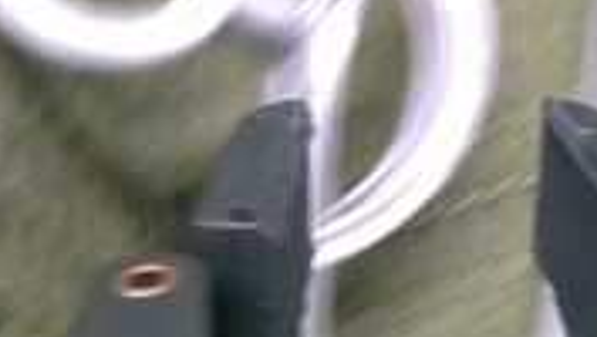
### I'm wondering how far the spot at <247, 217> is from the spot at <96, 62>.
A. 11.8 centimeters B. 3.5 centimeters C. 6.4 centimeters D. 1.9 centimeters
A. 11.8 centimeters

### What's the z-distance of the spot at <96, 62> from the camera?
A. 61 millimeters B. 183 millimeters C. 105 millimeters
B. 183 millimeters

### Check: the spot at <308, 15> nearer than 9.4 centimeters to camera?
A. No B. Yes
A. No

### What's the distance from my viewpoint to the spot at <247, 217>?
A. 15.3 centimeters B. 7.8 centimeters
B. 7.8 centimeters

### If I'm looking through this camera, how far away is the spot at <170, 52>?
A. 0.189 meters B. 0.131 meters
A. 0.189 meters

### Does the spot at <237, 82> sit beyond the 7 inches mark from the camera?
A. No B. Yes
B. Yes

